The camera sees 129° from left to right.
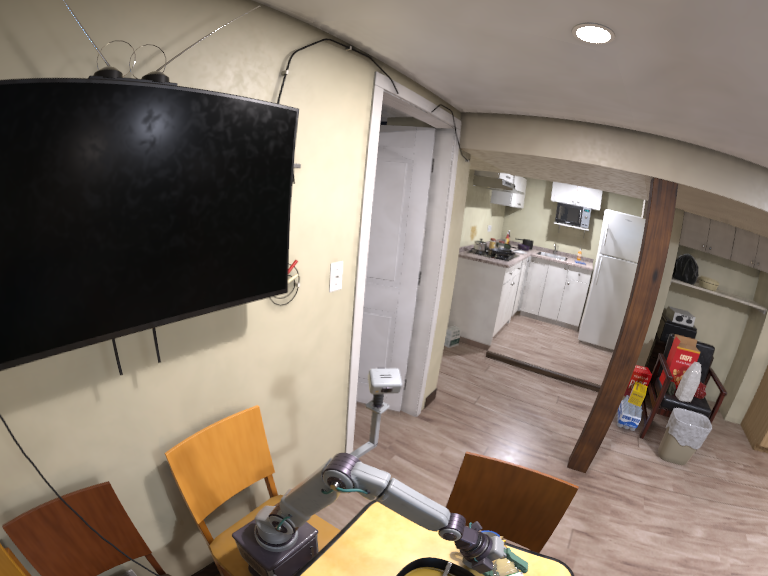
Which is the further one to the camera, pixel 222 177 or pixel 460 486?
pixel 460 486

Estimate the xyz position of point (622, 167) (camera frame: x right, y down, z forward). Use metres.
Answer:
(1.286, -0.650, 1.455)

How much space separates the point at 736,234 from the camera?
77.36 inches

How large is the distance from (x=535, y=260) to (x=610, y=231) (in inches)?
47.17

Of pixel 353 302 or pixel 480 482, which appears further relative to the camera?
pixel 353 302

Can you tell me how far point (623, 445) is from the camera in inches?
81.29

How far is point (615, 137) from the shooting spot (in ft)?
4.72

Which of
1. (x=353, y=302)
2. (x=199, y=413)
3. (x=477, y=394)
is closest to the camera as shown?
(x=199, y=413)

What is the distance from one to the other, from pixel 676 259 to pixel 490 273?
80.13 inches

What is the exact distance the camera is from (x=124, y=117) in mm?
462

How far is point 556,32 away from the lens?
71.4 cm

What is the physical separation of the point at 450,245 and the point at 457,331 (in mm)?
1703

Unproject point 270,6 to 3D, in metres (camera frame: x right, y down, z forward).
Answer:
(-0.337, -0.836, 0.736)

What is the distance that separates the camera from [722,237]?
6.784 feet

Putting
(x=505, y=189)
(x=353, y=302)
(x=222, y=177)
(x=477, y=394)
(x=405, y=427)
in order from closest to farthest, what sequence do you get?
1. (x=222, y=177)
2. (x=353, y=302)
3. (x=405, y=427)
4. (x=477, y=394)
5. (x=505, y=189)

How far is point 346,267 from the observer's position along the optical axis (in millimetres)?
1377

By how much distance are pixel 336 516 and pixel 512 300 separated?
3397 millimetres

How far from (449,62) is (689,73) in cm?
90.3

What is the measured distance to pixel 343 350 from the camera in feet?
4.91

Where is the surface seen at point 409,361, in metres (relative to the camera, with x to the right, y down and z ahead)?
(0.181, 0.523, 2.393)

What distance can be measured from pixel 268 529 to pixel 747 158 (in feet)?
8.46

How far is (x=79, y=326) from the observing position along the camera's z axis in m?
0.48

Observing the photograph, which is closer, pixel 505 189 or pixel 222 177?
pixel 222 177
